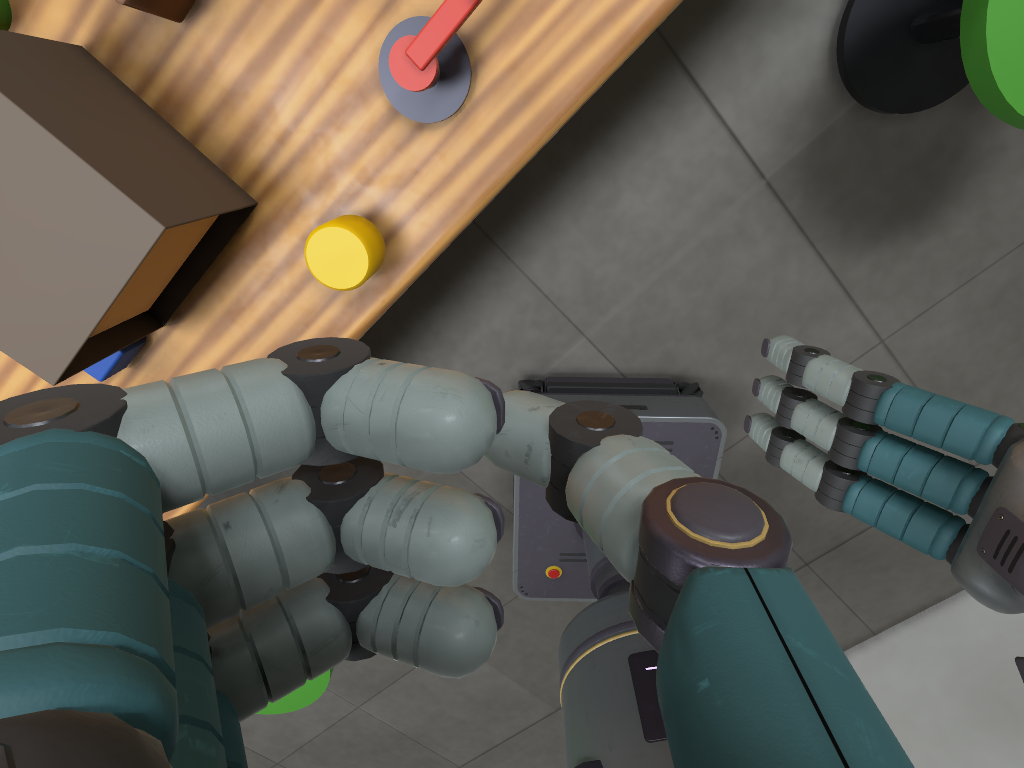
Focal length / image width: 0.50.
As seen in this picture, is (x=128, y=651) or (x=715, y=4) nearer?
(x=128, y=651)

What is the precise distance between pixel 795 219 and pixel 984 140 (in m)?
0.452

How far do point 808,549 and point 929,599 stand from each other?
553 millimetres

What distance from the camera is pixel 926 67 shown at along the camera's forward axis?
115.4 centimetres

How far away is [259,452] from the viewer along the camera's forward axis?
0.118m

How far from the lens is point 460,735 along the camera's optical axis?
7.593ft

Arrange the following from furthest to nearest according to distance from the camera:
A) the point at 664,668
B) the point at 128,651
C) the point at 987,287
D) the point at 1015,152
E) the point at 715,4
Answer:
the point at 987,287, the point at 1015,152, the point at 715,4, the point at 664,668, the point at 128,651

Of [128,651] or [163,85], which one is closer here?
[128,651]

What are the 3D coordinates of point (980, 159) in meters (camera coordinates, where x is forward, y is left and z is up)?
(1.287, -1.153, 0.552)

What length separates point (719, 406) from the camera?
1591 mm

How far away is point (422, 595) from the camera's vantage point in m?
0.157

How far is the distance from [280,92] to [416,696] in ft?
7.596

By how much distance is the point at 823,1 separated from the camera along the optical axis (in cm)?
115.3

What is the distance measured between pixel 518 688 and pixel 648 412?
1.503m

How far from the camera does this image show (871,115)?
1248 millimetres

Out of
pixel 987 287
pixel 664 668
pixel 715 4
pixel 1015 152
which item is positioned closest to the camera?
pixel 664 668

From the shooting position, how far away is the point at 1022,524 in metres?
0.271

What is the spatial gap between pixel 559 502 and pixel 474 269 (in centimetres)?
129.8

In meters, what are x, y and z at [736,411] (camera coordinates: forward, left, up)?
(1.598, -0.686, -0.084)

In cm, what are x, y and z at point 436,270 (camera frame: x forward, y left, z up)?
(142.2, 20.5, 30.9)

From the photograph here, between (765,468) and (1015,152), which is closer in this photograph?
(1015,152)

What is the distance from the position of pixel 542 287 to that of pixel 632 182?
349 mm

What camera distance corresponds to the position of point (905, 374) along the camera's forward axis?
5.045 feet
